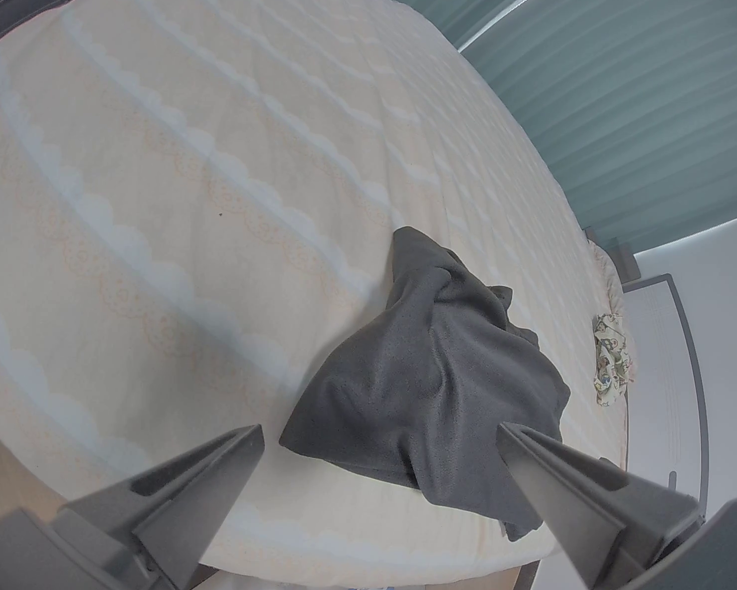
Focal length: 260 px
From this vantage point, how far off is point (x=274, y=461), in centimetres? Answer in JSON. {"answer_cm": 11.0}
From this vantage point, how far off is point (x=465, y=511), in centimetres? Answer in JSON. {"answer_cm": 16.7}
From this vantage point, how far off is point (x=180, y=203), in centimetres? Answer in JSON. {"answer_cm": 11.8}
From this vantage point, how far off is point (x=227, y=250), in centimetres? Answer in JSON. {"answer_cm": 12.7}
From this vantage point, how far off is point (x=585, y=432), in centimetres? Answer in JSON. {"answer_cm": 41.3}
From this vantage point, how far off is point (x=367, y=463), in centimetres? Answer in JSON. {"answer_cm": 12.4}
